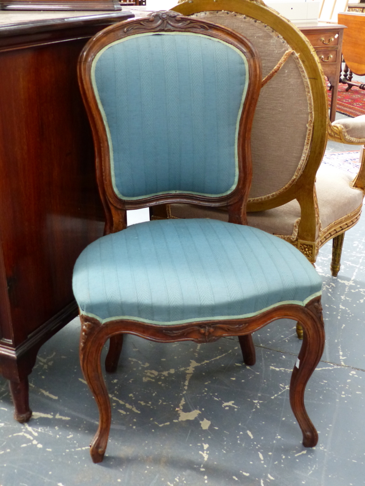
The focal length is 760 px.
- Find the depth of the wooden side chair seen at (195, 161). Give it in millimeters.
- 1726 millimeters.
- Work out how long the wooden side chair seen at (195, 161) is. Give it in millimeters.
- 985 millimeters.
